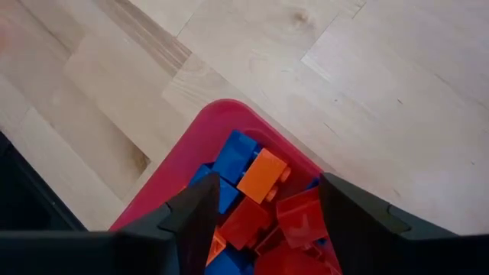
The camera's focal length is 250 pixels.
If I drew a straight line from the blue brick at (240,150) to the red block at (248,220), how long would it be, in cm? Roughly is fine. 4 centimeters.
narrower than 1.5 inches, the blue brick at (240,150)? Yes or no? Yes.
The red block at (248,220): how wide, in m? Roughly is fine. 0.02 meters.
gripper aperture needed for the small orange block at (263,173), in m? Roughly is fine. 0.02 meters.
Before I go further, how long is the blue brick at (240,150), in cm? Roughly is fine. 3 centimeters.
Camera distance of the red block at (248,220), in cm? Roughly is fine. 16 centimeters.
